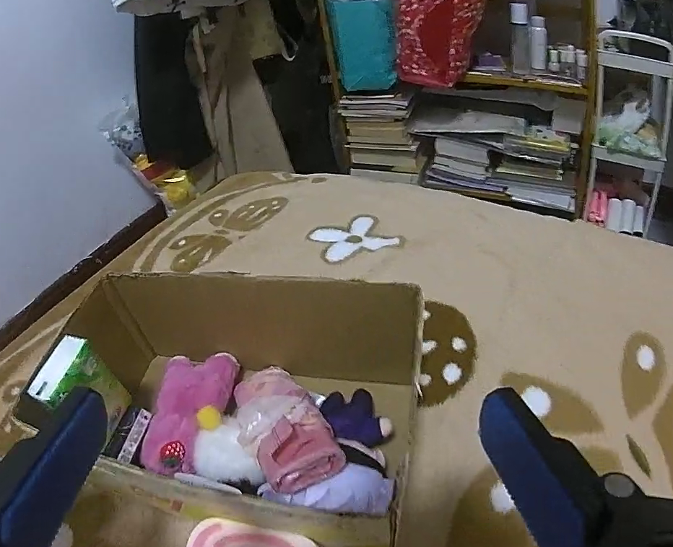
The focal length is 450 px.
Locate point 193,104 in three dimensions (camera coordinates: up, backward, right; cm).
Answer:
(46.0, -110.6, -38.4)

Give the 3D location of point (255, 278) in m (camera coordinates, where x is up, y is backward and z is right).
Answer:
(-0.003, -0.293, -0.054)

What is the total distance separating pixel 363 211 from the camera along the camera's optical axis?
1.843ft

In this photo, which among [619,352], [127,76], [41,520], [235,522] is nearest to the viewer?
[41,520]

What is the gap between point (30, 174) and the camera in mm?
1007

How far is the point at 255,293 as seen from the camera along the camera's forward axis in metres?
0.301

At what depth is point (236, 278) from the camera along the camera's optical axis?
0.295 meters

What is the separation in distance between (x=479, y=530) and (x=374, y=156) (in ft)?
3.592

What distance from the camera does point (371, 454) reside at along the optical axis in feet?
0.852

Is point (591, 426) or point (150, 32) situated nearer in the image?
point (591, 426)

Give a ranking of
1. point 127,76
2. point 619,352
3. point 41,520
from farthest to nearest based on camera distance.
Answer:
point 127,76 → point 619,352 → point 41,520

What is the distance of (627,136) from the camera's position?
34.14 inches

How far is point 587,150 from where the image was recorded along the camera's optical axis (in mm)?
954

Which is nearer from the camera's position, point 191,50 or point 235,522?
point 235,522

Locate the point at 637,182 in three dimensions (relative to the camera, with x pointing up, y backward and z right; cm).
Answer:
(25.3, -106.6, 88.5)

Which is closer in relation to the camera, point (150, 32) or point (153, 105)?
point (150, 32)

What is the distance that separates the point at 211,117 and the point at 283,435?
1.105 m

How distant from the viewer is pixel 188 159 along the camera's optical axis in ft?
3.875

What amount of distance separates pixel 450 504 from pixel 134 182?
136.8 cm

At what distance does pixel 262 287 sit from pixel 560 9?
46.47 inches

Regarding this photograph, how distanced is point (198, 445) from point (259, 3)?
45.17 inches

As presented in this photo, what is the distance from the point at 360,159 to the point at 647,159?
787 mm

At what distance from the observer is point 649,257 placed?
42.7 cm
